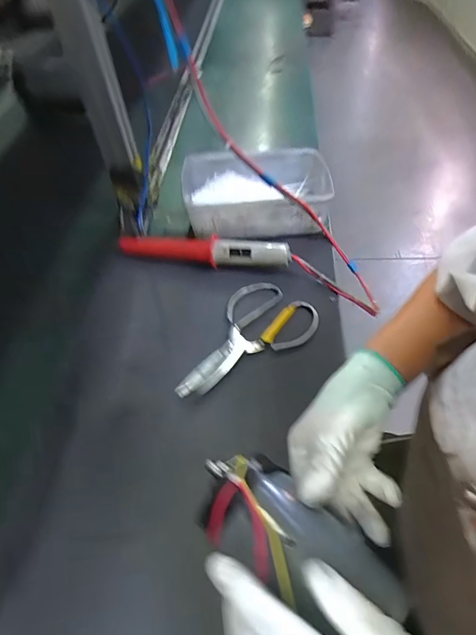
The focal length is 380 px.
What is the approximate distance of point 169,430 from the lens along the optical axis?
0.397 m

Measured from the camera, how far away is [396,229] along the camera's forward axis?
2.195 meters

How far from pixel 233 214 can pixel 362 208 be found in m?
1.834

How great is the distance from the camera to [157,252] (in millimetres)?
590

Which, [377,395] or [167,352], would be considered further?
[167,352]

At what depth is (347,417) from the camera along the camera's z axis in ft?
1.003

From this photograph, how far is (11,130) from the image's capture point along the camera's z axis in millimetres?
1020

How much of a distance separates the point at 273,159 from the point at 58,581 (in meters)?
0.641

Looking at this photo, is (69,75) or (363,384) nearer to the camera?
(363,384)

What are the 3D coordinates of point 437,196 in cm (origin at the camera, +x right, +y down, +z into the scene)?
(110.7, -65.4, 210.0)

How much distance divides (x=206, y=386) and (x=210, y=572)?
21.9cm

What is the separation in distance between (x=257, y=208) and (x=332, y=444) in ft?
1.235

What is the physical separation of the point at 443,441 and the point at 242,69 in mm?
1201

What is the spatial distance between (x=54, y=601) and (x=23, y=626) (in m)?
0.026

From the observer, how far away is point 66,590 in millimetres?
307

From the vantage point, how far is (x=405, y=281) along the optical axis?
162.4 cm

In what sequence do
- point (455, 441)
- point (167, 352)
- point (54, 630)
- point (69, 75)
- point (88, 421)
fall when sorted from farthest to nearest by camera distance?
point (69, 75), point (167, 352), point (88, 421), point (54, 630), point (455, 441)

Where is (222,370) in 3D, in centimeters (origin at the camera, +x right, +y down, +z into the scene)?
(-1.5, 6.3, 43.8)

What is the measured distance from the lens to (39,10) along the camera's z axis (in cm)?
168.8

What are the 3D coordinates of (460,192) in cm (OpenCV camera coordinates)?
(123.7, -67.7, 210.1)

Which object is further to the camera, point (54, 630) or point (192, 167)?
point (192, 167)

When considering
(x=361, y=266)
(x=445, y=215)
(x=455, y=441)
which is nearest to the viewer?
(x=455, y=441)

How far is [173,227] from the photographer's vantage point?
2.176 ft
